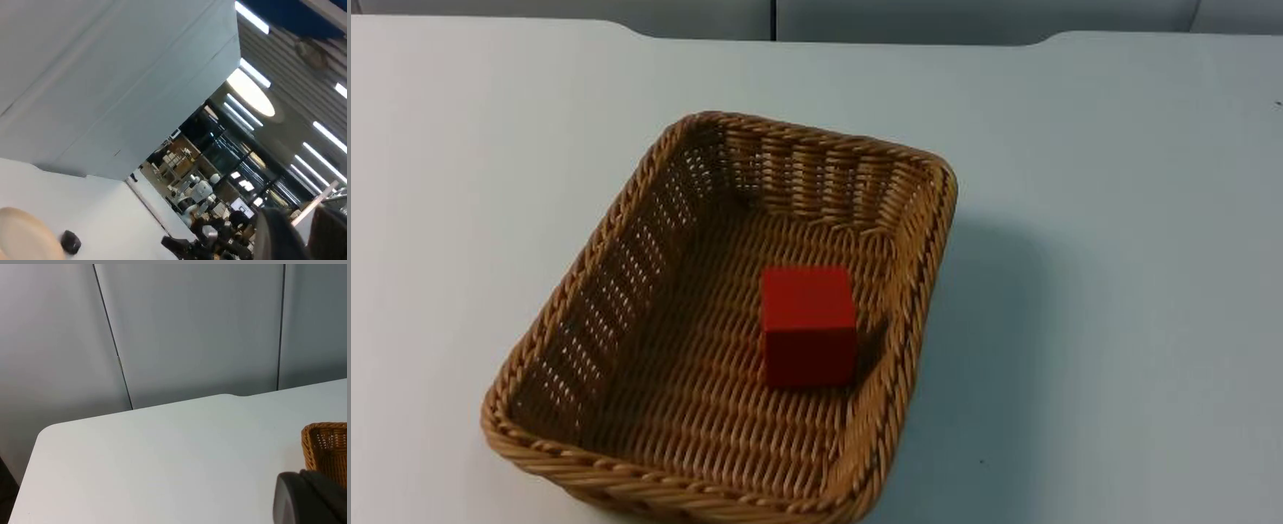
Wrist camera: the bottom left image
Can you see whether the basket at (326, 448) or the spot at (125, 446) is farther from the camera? the spot at (125, 446)
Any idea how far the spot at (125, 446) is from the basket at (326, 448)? 41.3 cm
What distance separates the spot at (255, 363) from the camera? 88.6 cm
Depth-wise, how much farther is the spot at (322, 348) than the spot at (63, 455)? 12.9 cm
